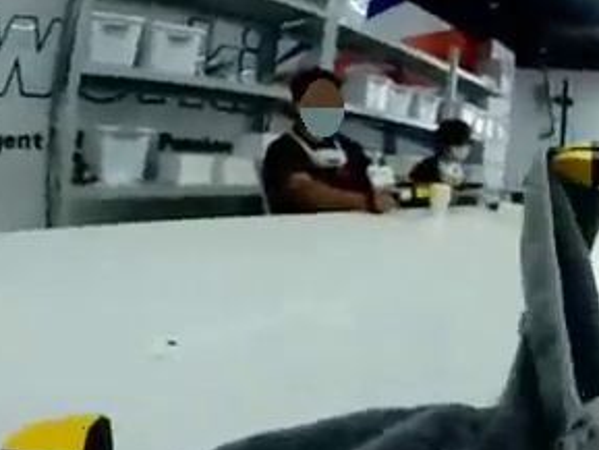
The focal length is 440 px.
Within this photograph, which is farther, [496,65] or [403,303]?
[496,65]

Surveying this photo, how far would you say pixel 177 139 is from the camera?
2771 mm

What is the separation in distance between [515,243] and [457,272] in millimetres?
459

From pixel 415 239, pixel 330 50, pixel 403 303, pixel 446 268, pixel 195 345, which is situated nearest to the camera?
pixel 195 345

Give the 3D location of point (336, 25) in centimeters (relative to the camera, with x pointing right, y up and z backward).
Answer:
(21.0, 127.0, -260.4)

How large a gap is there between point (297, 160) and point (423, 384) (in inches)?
58.13

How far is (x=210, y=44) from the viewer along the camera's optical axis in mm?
2784

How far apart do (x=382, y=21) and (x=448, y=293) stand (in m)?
3.892

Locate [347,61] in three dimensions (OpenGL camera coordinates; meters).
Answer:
(0.391, 1.437, -3.659)

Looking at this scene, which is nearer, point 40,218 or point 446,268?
point 446,268

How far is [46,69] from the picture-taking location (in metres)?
2.103

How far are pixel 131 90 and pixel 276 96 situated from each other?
2.994 feet

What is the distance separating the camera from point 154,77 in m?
1.954

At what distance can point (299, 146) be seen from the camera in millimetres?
1819

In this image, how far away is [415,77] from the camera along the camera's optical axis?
4.233m

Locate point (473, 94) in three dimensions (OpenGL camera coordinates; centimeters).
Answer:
(198.7, 153.5, -466.4)

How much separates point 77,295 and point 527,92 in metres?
6.404

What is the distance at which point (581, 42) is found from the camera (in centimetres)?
446.8

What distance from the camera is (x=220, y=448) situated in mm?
238

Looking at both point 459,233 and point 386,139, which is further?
point 386,139

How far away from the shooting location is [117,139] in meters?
2.054

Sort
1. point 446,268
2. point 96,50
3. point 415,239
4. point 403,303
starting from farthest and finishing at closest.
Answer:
point 96,50 → point 415,239 → point 446,268 → point 403,303

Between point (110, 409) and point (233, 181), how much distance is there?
7.241ft
